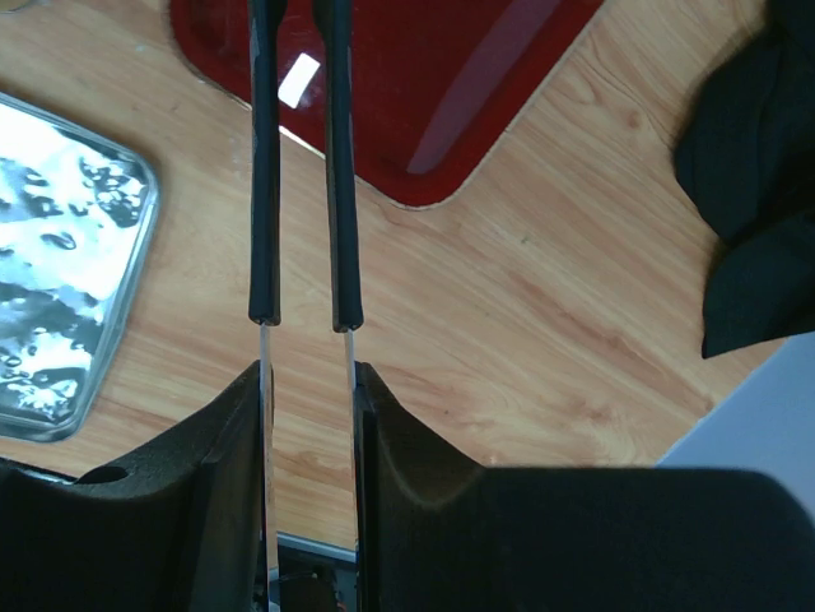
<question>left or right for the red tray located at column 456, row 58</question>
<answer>The red tray located at column 456, row 58? right.</answer>
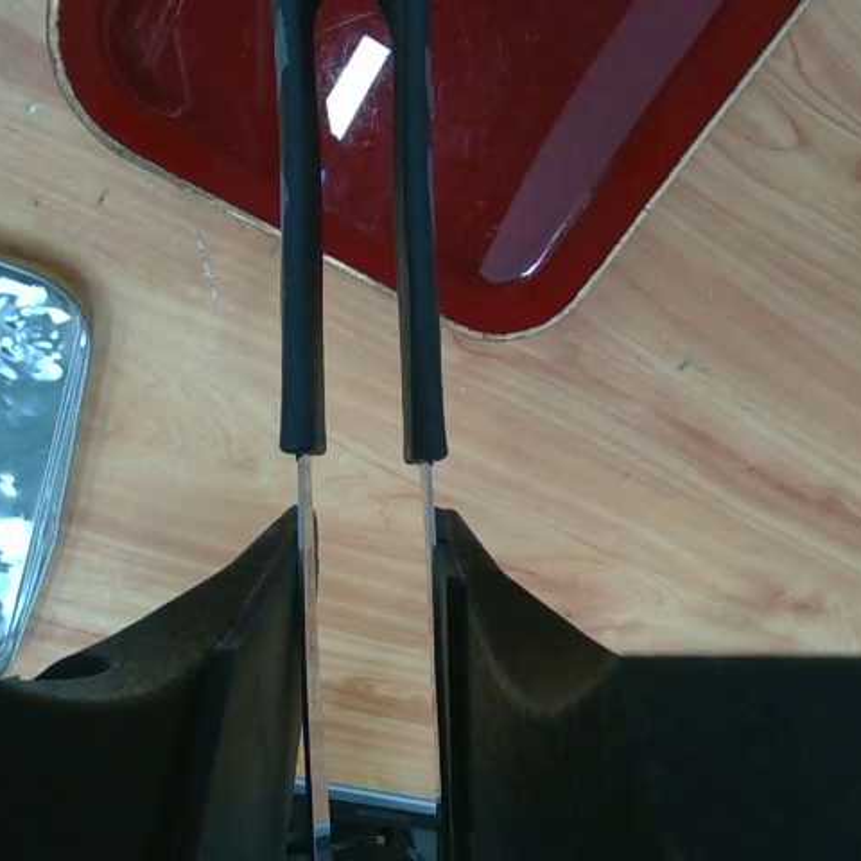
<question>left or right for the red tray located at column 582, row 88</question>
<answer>The red tray located at column 582, row 88? right.</answer>
